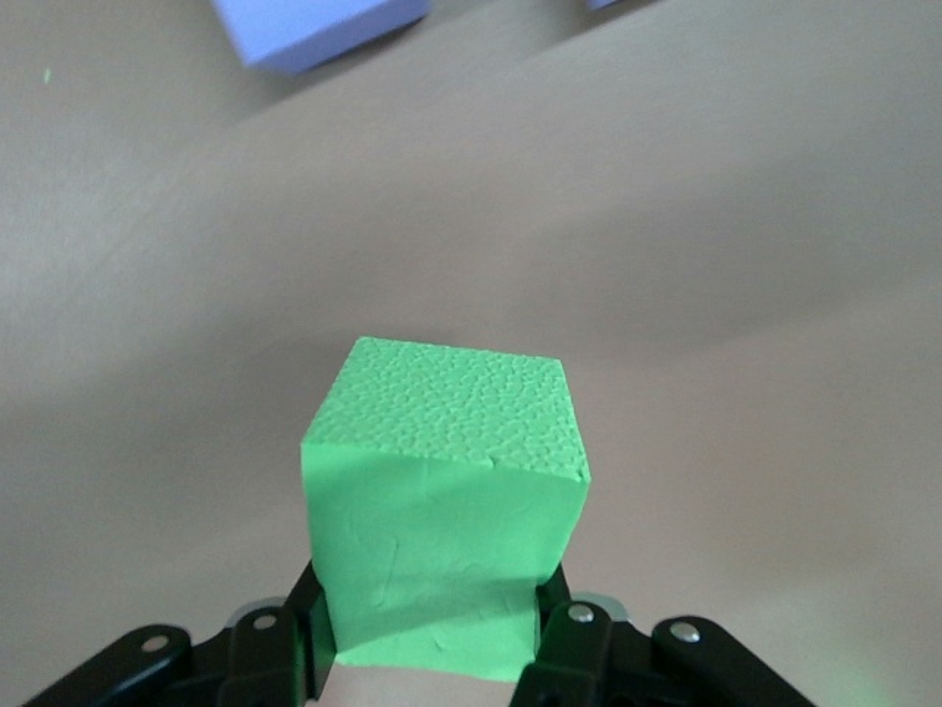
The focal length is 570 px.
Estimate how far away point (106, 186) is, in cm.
24.2
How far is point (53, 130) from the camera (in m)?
0.233
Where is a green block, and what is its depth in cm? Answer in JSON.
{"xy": [446, 470], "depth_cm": 11.2}
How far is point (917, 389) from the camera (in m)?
0.296
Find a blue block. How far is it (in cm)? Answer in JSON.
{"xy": [280, 36], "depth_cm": 17.4}
